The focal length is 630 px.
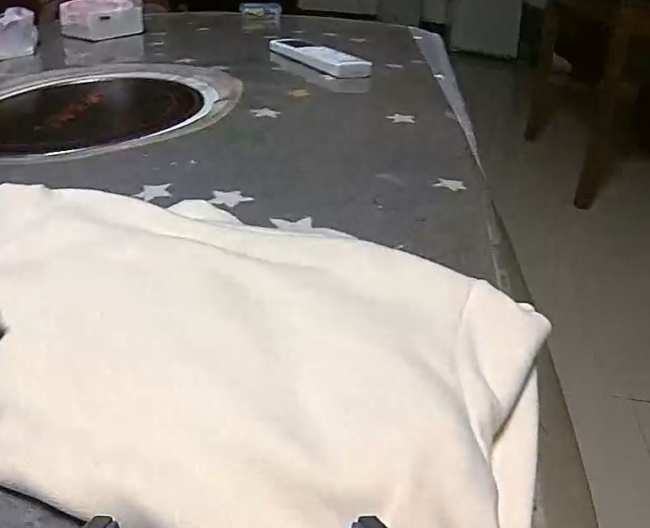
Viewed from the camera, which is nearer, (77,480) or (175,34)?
(77,480)

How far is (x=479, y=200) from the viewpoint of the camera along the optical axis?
0.393 meters

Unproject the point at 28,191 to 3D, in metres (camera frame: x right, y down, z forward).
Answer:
(-0.148, -0.041, 0.293)

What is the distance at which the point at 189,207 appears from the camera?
1.019 feet

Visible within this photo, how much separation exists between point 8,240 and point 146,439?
14.2cm

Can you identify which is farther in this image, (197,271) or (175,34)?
(175,34)

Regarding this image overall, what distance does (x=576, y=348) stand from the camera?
1.413 m

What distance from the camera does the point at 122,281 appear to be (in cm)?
23.2

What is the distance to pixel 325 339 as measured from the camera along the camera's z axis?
211 mm

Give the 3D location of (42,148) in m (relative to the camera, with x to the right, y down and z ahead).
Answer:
(-0.212, -0.096, 0.445)

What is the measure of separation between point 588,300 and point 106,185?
4.925ft

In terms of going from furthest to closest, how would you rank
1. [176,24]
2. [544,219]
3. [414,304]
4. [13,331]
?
1. [544,219]
2. [176,24]
3. [414,304]
4. [13,331]

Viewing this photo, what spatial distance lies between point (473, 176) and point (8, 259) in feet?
1.000

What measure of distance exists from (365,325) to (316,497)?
0.242 ft

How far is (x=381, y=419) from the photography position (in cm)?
17.6

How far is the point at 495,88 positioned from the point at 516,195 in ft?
5.268

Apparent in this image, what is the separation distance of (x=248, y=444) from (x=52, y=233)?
151 millimetres

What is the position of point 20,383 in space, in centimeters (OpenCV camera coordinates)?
(-10.0, 3.7, 18.8)

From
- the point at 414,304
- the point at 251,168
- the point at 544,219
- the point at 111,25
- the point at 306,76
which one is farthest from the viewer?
the point at 544,219

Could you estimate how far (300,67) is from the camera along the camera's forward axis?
66.8 cm

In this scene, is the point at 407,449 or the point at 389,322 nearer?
the point at 407,449

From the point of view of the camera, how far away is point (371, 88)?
60.9 centimetres

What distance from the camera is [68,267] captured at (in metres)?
0.239
